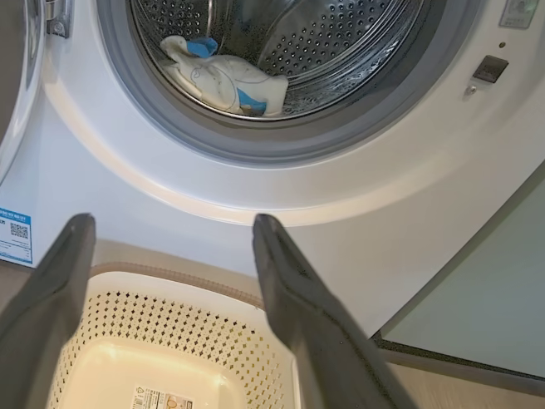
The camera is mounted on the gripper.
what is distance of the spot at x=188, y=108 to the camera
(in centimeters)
Its depth is about 45.0 centimeters.
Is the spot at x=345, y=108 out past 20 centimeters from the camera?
Yep.
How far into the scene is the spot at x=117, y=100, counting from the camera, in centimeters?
Depth: 40.0 centimeters.
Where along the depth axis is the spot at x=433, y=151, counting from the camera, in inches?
The camera is 17.6 inches from the spot at x=433, y=151.
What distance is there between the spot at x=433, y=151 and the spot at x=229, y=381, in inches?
I'd say 15.6 inches.
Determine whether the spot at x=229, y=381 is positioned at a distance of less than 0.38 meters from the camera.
Nope.
